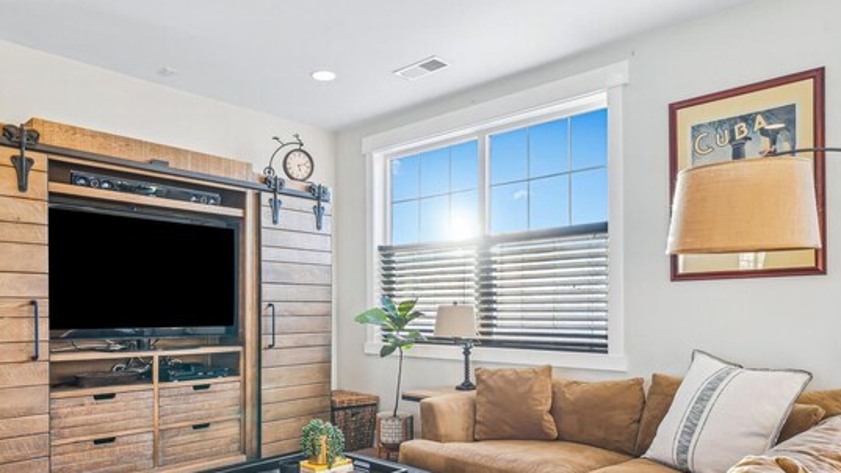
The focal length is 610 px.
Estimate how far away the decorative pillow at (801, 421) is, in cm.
251.6
